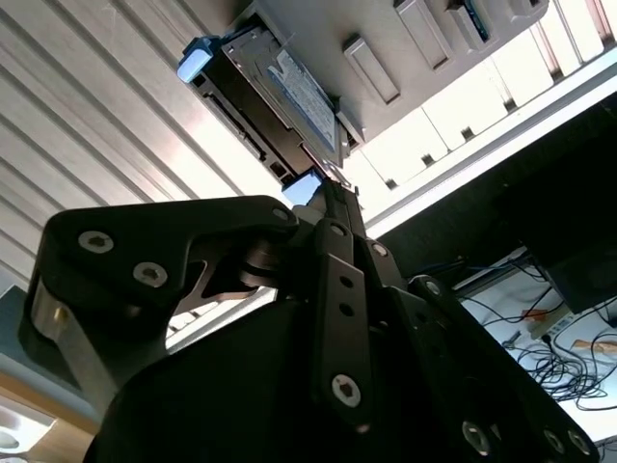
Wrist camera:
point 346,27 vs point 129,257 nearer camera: point 129,257
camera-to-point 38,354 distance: 7.9 centimeters
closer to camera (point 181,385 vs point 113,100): point 181,385
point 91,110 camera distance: 33.3 centimeters
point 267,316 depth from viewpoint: 8.0 centimeters
